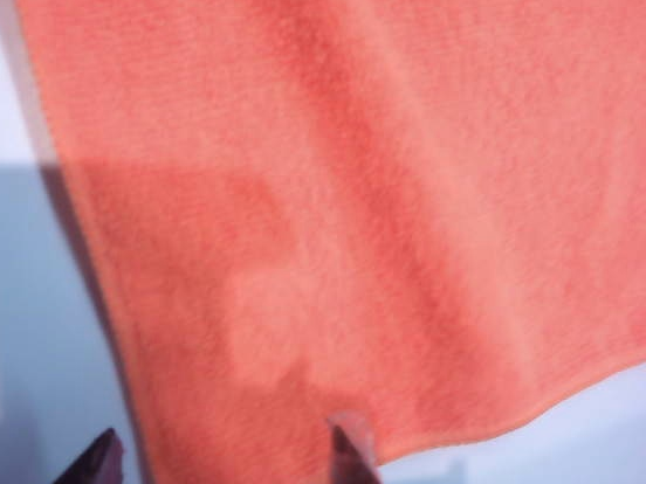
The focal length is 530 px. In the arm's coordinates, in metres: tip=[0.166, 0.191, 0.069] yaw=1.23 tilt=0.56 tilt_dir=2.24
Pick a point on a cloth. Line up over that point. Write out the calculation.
Cloth: pixel (356, 175)
Spot straight below the gripper: (194, 366)
Error right in the image ≈ 0.041 m
Error up in the image ≈ 0.049 m
Image right, in the arm's axes = (cos(yaw), sin(yaw)) = (cos(1.23), sin(1.23)) = (0.334, 0.942)
Image up, in the arm's axes = (-sin(yaw), cos(yaw)) = (-0.942, 0.334)
Move = error right * image right + error up * image up = 0.041 * (0.334, 0.942) + 0.049 * (-0.942, 0.334) = (-0.032, 0.055) m
New position = tip + move = (0.166, 0.191) + (-0.032, 0.055) = (0.134, 0.246) m
Distance to move = sqrt((-0.032)^2 + 0.055^2) = 0.064 m
Lined up already (within 0.02 m)? 0.064 >= 0.02, so no
